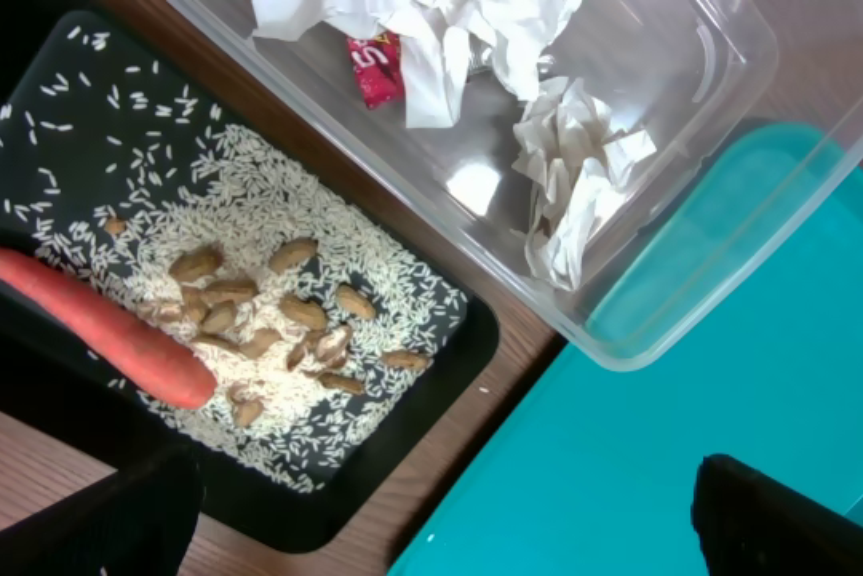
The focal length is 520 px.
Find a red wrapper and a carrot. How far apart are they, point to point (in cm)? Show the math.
Red wrapper: at (374, 53), depth ≈ 22.4 cm
Carrot: at (154, 360), depth ≈ 26.9 cm
Gap across the image ≈ 18.5 cm
Depth gap = 26.9 − 22.4 = 4.5 cm
Total distance = √(gap across the image² + depth gap²) = √(18.5² + 4.5²) = 19.0 cm
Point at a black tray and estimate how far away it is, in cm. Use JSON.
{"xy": [29, 378], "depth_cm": 27.1}
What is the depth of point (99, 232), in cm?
26.5
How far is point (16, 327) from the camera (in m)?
0.275
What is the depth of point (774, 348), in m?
0.343
